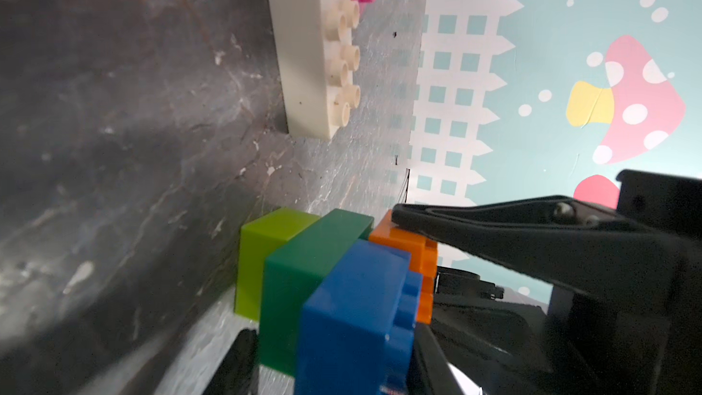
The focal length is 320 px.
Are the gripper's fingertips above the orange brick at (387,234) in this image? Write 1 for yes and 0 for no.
0
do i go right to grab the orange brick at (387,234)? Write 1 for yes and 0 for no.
1
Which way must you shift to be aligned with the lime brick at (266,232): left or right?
Left
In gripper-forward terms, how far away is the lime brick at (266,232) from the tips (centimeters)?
Roughly 3 cm
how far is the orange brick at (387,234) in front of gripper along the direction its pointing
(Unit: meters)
Roughly 0.05 m
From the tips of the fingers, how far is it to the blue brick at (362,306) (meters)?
Roughly 0.02 m
